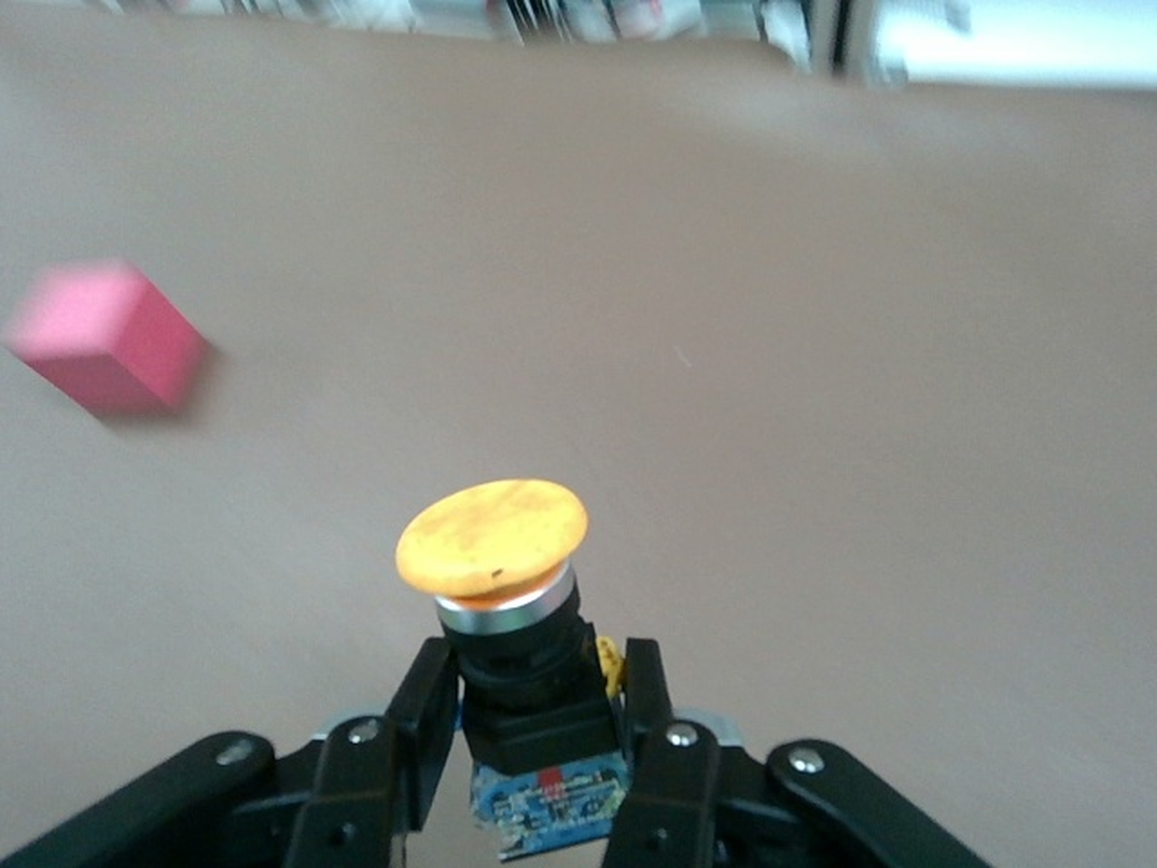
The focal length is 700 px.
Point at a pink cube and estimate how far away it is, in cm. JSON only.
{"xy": [94, 330], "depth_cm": 39.2}
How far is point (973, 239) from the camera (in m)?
0.398
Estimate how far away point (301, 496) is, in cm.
38.0
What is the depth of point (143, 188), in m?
0.575
